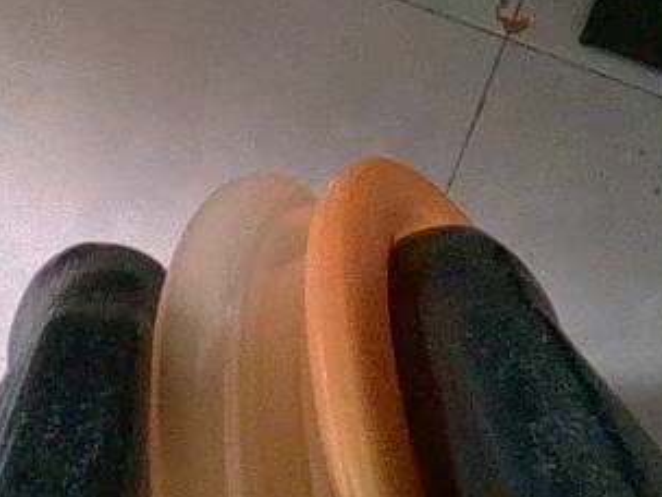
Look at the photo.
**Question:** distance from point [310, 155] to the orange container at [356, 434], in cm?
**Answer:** roughly 58.0cm

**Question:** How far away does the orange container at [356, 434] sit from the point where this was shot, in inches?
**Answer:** roughly 2.8in

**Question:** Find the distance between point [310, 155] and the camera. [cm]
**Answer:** roughly 64.5cm

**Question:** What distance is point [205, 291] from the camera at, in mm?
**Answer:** roughly 91mm

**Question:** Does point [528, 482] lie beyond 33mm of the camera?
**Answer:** yes

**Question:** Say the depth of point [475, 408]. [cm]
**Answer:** roughly 6.9cm

